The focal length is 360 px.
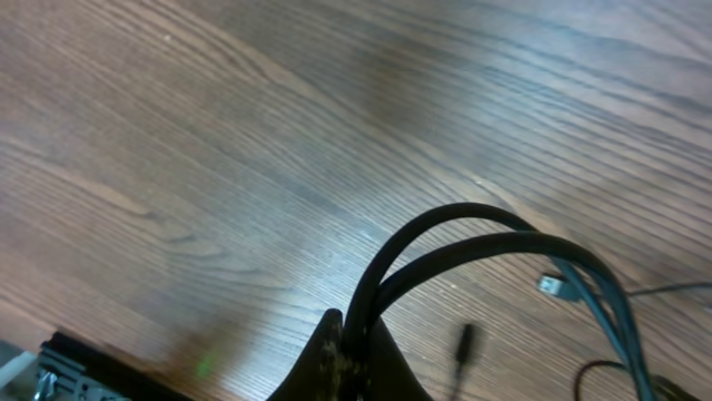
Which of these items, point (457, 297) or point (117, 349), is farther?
point (117, 349)

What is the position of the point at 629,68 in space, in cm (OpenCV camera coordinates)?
(15.9, -7.8, 20.9)

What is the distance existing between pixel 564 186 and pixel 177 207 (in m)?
0.29

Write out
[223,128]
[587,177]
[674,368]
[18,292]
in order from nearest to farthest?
[587,177] < [223,128] < [674,368] < [18,292]

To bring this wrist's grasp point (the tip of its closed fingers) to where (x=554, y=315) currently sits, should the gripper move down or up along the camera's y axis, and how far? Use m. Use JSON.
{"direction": "down", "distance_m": 0.056}

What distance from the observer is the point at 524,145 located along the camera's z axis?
0.770 ft

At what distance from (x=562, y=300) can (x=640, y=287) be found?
2.08 inches

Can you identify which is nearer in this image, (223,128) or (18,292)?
(223,128)

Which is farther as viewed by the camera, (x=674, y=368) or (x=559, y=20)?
(x=674, y=368)

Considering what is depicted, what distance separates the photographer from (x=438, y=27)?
21.6 cm

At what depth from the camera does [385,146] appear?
0.25 meters

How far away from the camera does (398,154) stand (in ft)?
0.82

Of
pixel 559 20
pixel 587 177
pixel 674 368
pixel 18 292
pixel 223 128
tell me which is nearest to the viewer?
pixel 559 20

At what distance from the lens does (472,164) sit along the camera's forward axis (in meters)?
0.24

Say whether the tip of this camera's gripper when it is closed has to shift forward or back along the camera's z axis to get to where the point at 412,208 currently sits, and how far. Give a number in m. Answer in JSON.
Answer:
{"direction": "forward", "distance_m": 0.169}

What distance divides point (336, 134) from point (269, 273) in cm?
13.5

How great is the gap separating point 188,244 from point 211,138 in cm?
10.0

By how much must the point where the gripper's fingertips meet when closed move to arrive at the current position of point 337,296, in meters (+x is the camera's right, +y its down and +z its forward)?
(-0.016, 0.047, 0.210)

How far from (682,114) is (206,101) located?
0.30 metres

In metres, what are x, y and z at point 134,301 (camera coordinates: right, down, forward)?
(-0.216, 0.096, 0.346)

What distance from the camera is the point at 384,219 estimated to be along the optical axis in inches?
10.67

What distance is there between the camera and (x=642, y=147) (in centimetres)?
22.4

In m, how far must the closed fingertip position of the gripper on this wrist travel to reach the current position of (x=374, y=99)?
0.17

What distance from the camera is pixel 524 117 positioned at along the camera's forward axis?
0.748 ft

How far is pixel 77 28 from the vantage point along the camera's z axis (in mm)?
250

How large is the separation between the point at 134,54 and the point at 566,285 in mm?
354

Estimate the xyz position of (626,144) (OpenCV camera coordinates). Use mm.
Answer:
(169, -36, 225)
